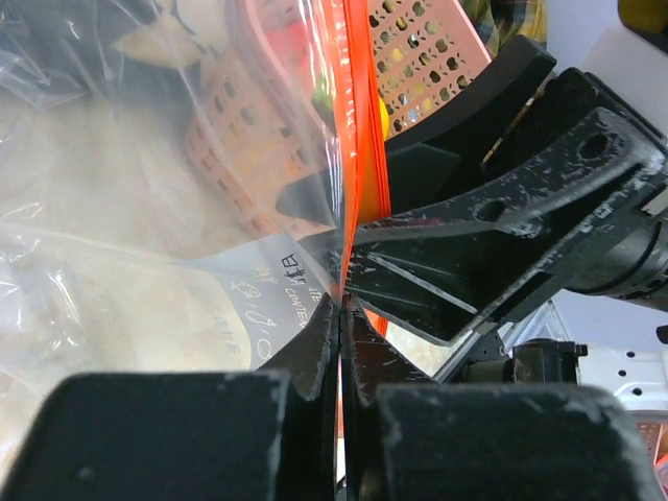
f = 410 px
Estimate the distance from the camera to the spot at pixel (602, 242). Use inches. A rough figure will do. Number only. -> 5
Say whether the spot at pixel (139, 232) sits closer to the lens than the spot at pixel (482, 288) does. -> No.
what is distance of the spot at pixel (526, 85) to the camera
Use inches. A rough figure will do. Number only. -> 6
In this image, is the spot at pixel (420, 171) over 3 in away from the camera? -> Yes.
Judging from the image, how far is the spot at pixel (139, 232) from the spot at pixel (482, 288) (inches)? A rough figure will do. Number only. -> 11
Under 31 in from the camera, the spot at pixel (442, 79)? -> Yes.
